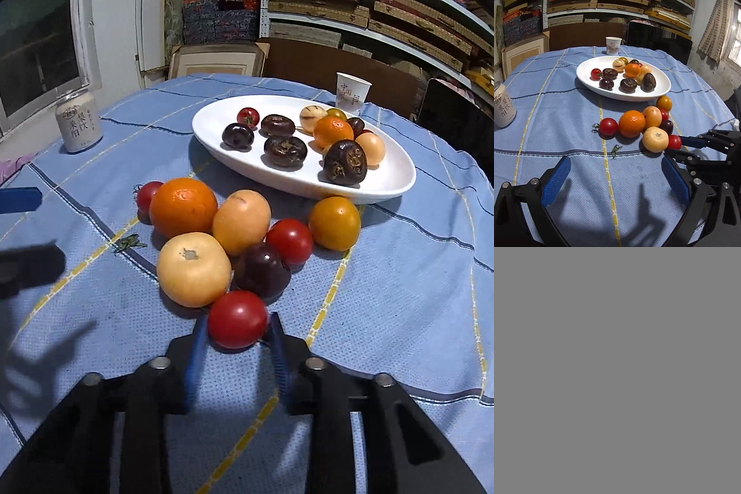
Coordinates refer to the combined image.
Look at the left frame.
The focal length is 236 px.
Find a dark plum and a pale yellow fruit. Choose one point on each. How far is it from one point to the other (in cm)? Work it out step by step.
Dark plum: pixel (262, 270), depth ≈ 12.4 cm
Pale yellow fruit: pixel (194, 268), depth ≈ 11.8 cm
Difference in the image plane ≈ 3.5 cm
Depth difference = 12.4 − 11.8 = 0.6 cm
Straight-line distance = √(difference in the image plane² + depth difference²) = √(3.5² + 0.6²) = 3.6 cm
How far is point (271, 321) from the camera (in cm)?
11.8
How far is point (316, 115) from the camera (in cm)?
23.7
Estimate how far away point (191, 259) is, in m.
0.12
